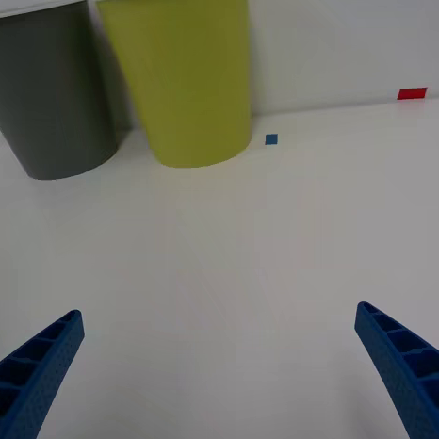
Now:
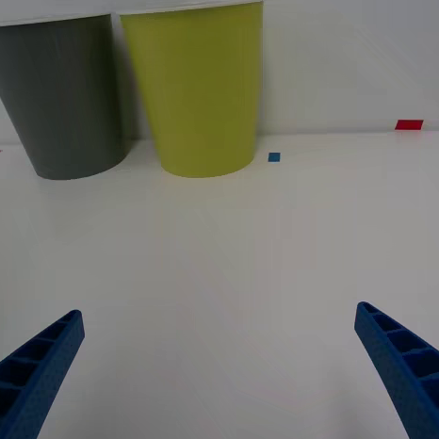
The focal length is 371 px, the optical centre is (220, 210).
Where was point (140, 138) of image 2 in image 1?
[132, 127]
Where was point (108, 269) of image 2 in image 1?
[106, 273]
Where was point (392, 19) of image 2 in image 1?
out of view
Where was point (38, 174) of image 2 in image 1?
[28, 175]
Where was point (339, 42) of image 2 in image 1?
[333, 12]
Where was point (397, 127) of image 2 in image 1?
[399, 97]
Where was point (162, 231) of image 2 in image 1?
[159, 228]
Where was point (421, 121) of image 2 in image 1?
[425, 89]
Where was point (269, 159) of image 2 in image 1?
[266, 142]
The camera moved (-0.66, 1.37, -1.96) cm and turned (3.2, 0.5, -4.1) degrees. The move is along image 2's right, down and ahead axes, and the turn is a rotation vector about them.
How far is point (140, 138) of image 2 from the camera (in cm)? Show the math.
In image 1: (132, 127)
Lens distortion: small
With the camera's turn undone = (132, 127) rotated by (-3.2, -0.5, 4.1) degrees = (135, 142)
Parallax in x = 135 - 140 = -5 px, too small to triangulate
Depth by eye ≈ 73.2 cm
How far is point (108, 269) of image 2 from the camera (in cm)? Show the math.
In image 1: (106, 273)
Lens distortion: small
With the camera's turn undone = (106, 273) rotated by (-3.2, -0.5, 4.1) degrees = (96, 286)
Parallax in y = 286 - 269 = 17 px
Pixels from centre = 286 - 210 = 76 px
Depth = (focal length · move down - pixels from centre · move ahead) / parallax = (371 · 1.37 - 76 · (-1.96)) / 17 = (508.27 - (-148.96)) / 17 = 657.23 / 17 = 38.7 cm
